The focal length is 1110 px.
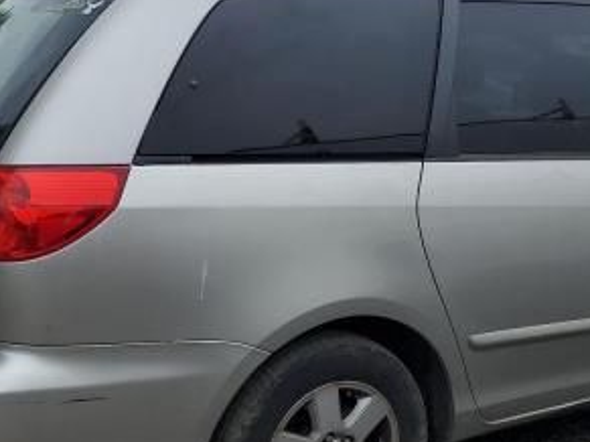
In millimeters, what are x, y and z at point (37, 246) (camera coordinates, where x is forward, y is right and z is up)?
(2754, -621, -62)

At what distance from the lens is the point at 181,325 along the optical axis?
2873 mm

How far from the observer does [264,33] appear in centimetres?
312

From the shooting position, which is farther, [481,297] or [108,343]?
[481,297]

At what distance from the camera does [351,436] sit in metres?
3.20

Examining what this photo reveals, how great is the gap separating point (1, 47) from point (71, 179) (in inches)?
28.6

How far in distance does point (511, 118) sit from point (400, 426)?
1037mm

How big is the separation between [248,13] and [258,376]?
3.28 ft

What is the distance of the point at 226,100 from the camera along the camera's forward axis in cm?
302

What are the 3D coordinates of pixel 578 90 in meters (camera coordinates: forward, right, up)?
(3.69, 0.96, 0.44)

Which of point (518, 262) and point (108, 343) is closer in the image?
point (108, 343)

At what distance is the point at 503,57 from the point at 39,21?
1.43m

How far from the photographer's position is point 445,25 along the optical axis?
3.45 metres

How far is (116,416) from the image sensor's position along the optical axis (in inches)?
113

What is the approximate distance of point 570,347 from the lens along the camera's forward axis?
3659mm

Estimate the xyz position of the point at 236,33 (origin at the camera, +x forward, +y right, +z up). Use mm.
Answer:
(3078, -159, 513)

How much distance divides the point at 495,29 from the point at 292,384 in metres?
1.35

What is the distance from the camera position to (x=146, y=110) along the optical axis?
2909 millimetres

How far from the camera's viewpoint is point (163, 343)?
287cm

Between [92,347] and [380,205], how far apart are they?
0.89m

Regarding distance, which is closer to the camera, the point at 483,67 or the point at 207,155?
the point at 207,155
